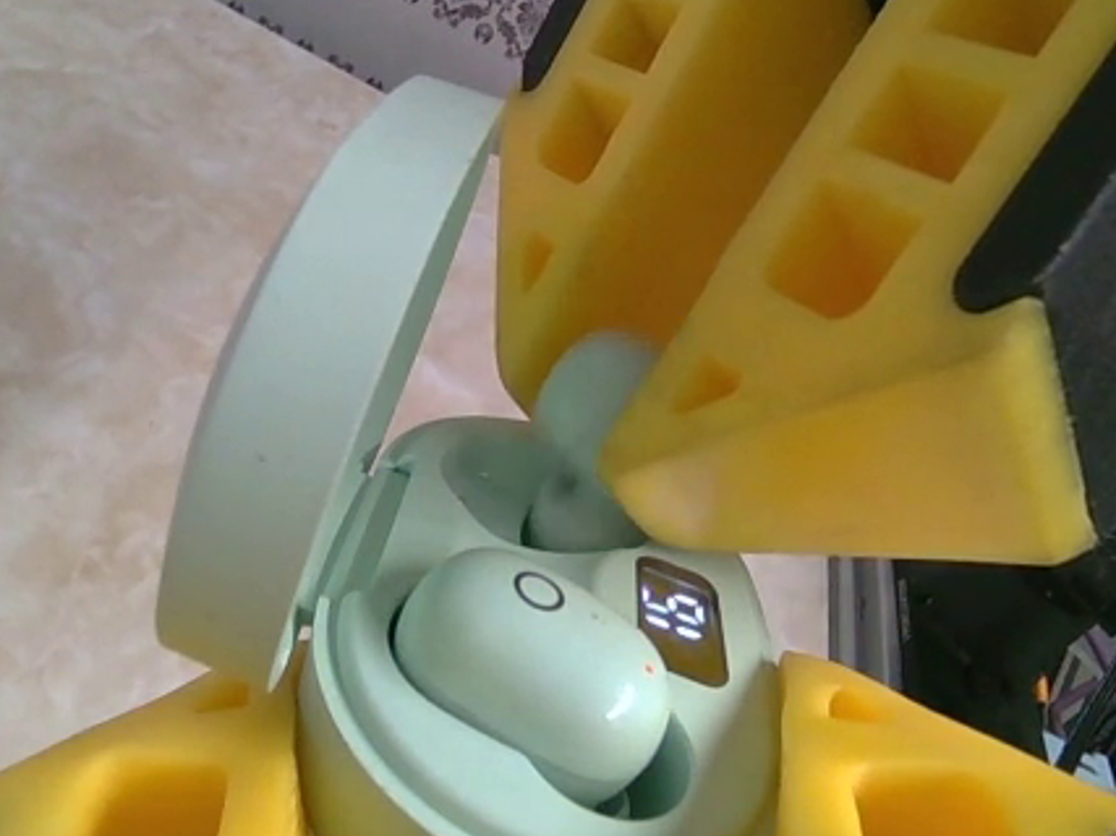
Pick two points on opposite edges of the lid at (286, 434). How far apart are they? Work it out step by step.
Real span ≈ 4.8 cm
Edge pixels: (197, 658), (429, 79)
Span in pixels = √((429 - 197)² + (658 - 79)²) = 624 px
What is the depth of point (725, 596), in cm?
9.1
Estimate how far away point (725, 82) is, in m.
0.102
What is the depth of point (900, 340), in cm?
7.3
